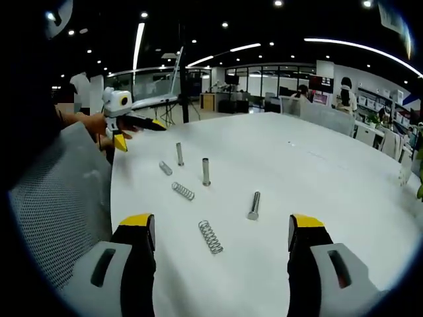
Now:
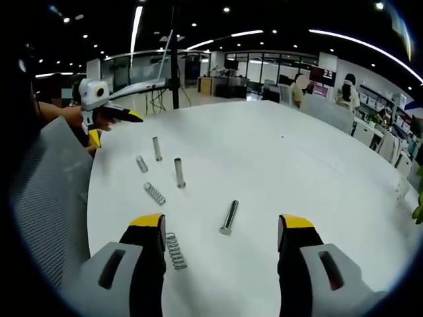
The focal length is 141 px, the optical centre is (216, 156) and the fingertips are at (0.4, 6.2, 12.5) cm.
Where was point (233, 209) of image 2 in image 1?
[256, 198]
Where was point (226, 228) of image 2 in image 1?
[254, 212]
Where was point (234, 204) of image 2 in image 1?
[257, 194]
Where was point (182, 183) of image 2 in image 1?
[208, 181]
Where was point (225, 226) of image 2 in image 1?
[252, 211]
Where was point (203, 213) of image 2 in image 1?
[230, 204]
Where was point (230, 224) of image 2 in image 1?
[256, 210]
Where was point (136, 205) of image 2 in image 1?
[165, 202]
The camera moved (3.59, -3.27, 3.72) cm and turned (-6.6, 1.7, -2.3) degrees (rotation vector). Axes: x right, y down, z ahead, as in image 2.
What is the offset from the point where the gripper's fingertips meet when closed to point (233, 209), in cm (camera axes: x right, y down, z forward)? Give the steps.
Same point in image 1: (256, 198)
Lens distortion: small
Corrected for the turn = (256, 198) rotated by (6.6, -1.7, 2.3) degrees = (249, 182)
Shift in y = 182 - 209 = -27 px
Pixels from centre = 182 - 156 = 26 px
Depth = (focal length × move down - pixels from centre × move ahead) / shift = (141 × (-3.27) - 26 × 3.72) / (-27) = (-461.07 - 96.72) / (-27) = -557.79 / (-27) = 20.7 cm
Right of the camera ≈ 2.5 cm
Down from the camera ≈ 8.2 cm
From the fingertips = (right, down, depth) - fingertips = (2.5, 8.2, 20.7) - (0.4, 6.2, 12.5) = (2.1, 2.0, 8.2) cm
If I closed now, would that point be between the fingertips? no
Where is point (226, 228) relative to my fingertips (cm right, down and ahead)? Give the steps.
Same point in image 1: (254, 212)
Lens distortion: too large to triangulate
Estimated depth ≈ 17.5 cm
Right of the camera ≈ 1.3 cm
Down from the camera ≈ 10.0 cm
From the fingertips = (right, down, depth) - fingertips = (1.3, 10.0, 17.5) - (0.4, 6.2, 12.5) = (0.9, 3.8, 5.0) cm
If I closed now, would that point be between the fingertips? no
